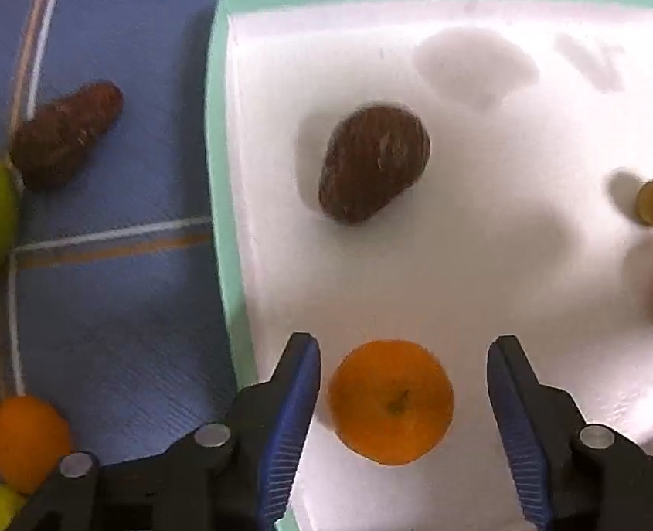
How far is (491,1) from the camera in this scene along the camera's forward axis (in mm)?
191

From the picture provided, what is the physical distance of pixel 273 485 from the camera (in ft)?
0.257

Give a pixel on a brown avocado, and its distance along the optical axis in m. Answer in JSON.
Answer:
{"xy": [374, 164], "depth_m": 0.153}

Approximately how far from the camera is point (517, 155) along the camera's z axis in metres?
0.185

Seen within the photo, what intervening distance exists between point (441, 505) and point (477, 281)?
0.085 m

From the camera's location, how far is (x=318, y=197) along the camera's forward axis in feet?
0.556

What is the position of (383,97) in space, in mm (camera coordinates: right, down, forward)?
(23, -70, 190)

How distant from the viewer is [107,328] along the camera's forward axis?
16.6 centimetres

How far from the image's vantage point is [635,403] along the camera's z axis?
0.158m

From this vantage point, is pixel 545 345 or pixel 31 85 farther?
pixel 31 85

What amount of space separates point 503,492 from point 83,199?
199 mm

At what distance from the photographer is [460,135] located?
0.186 meters

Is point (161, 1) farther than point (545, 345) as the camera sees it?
Yes

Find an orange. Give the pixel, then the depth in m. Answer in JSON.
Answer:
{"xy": [392, 401], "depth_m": 0.130}

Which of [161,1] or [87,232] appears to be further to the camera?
[161,1]

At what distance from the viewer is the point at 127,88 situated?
0.625ft

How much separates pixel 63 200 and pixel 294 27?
4.92 inches

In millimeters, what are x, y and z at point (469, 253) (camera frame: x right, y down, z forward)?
(54, -4, 174)

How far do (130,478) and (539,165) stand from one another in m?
0.185
